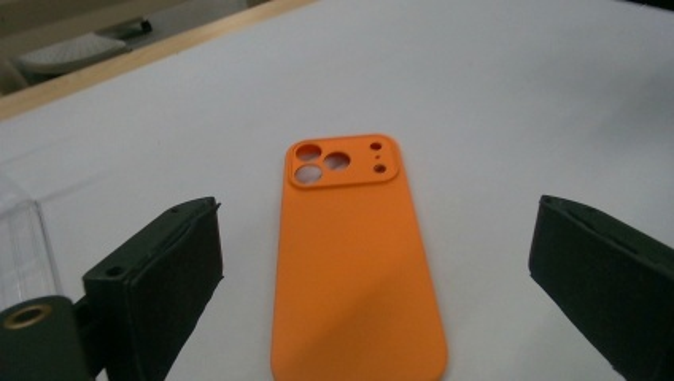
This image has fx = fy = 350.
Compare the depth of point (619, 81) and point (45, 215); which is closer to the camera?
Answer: point (45, 215)
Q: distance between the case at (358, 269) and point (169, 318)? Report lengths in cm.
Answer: 11.5cm
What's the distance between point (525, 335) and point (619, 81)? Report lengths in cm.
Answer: 24.3cm
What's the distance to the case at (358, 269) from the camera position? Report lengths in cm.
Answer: 17.5cm
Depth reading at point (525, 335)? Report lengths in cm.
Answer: 15.8cm
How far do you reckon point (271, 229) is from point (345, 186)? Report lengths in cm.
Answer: 5.1cm
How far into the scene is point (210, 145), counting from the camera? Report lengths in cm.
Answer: 25.9cm
